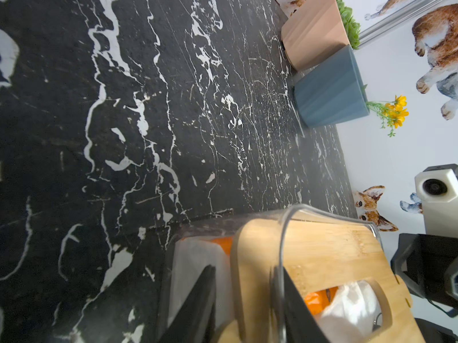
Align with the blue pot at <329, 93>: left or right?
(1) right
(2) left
(1) right

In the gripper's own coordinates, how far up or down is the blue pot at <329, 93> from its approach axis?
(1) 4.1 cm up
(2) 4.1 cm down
(1) 4.1 cm up

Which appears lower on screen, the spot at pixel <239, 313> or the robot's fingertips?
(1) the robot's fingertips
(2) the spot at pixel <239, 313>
(2) the spot at pixel <239, 313>

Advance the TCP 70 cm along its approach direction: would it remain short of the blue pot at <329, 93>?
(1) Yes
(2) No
(2) No

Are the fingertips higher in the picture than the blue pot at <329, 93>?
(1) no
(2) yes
(1) no

